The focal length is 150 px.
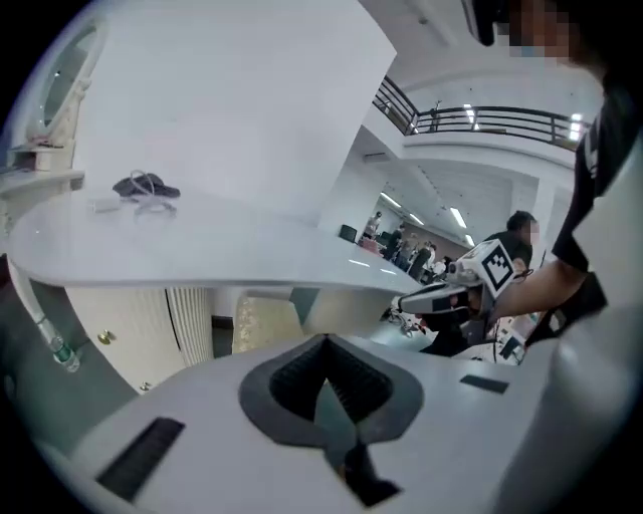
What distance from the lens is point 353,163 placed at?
3.10 meters

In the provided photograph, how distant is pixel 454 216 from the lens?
128.23 inches

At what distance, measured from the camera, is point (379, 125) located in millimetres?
2024

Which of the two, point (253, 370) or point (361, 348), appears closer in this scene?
point (253, 370)

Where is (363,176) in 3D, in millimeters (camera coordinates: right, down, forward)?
(934, -1888, 3221)

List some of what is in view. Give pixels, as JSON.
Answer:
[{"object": "dark railing", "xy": [482, 119]}]

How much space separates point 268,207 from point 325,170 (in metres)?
0.33

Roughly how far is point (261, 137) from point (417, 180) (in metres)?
3.85

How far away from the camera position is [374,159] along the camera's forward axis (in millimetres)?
2952

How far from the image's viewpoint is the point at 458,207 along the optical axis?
9.710 feet

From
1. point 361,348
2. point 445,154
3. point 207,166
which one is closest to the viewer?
point 361,348

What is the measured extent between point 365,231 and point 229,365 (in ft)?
13.28

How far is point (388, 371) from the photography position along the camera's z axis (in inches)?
2.44

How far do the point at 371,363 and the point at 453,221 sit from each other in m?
4.92

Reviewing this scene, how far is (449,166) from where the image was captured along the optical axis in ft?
6.09

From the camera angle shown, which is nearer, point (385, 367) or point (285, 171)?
point (385, 367)

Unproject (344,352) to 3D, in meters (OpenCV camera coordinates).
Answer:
(0.014, 0.062, 0.088)

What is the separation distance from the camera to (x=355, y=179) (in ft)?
10.68
